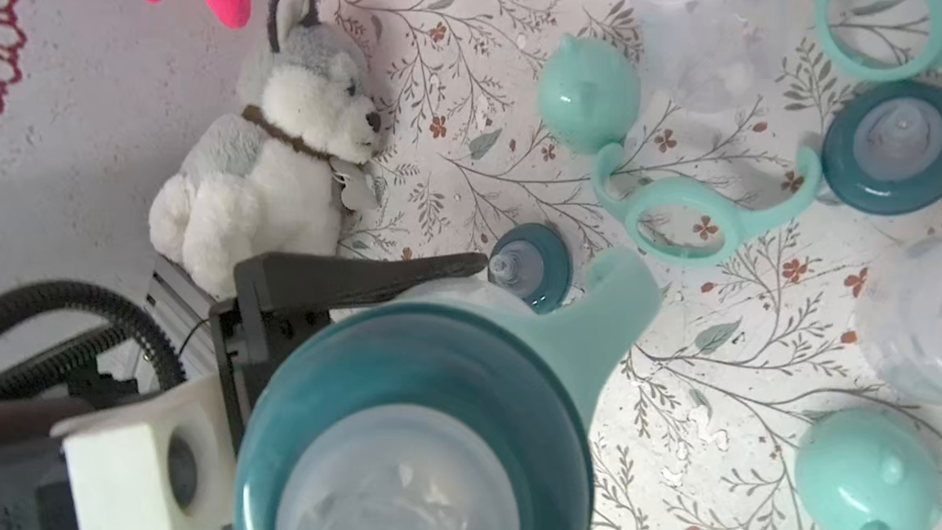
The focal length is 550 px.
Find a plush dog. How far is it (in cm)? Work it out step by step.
Location: (247, 198)
Endpoints: (205, 291), (351, 42)
Apparent span = √((351 - 205)² + (291 - 42)²) = 289 px
Actual span ≈ 22.2 cm
Distance = focal length × actual span / apparent span = 550 × 22.2 / 289 = 42.2 cm
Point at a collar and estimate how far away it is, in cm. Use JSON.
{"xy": [253, 113], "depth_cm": 44.9}
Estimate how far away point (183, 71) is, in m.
0.609
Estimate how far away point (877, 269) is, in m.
0.311
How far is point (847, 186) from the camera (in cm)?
30.5
